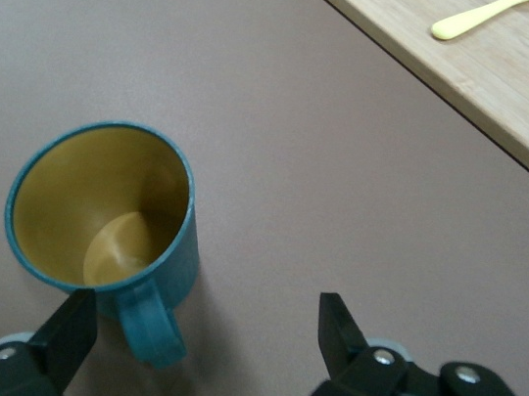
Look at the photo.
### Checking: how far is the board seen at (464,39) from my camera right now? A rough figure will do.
14 in

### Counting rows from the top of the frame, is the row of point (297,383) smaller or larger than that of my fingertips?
Larger

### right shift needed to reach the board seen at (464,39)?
Yes

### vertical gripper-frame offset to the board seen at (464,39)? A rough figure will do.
Up 7 in

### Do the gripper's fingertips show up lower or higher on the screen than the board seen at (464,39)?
Lower

